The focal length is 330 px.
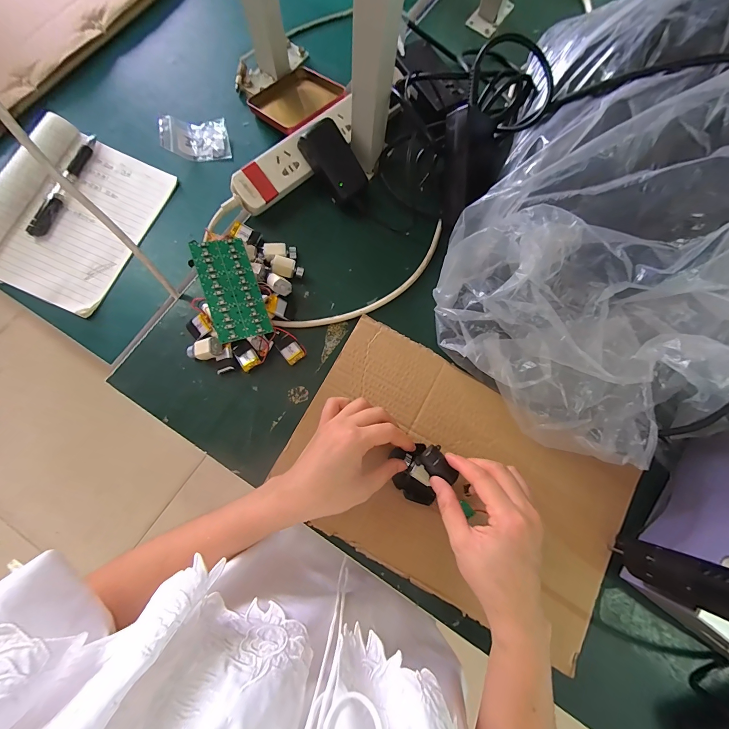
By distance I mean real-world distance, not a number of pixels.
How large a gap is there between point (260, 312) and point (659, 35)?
444mm

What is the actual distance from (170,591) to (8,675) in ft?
0.220

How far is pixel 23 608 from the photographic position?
0.672 feet

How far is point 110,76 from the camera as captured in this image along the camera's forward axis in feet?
1.481

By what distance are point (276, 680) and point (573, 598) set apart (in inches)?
11.81

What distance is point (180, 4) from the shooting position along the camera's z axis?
485 mm

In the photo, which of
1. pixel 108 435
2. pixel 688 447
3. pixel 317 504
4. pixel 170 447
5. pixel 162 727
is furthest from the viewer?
pixel 170 447

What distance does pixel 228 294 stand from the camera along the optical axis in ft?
1.086

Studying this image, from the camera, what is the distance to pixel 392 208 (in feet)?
1.382

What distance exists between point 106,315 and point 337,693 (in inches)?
16.36

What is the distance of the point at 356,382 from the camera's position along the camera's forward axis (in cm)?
36.5

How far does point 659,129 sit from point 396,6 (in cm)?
23.7

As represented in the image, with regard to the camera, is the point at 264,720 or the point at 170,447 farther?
the point at 170,447

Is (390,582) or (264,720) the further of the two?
(390,582)

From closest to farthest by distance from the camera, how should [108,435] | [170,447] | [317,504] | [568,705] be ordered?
[317,504]
[568,705]
[108,435]
[170,447]

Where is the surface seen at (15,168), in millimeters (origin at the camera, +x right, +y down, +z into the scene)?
(-400, -224, 380)

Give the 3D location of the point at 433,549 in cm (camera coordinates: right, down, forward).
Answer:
(7.0, 18.8, 33.7)

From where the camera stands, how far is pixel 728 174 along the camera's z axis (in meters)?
0.246

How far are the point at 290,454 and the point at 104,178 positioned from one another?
408mm

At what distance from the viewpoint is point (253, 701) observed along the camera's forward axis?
18.1 centimetres

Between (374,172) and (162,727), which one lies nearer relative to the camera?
(162,727)

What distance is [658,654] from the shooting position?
0.331m

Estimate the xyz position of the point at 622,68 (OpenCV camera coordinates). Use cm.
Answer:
(24.3, -27.9, 31.2)
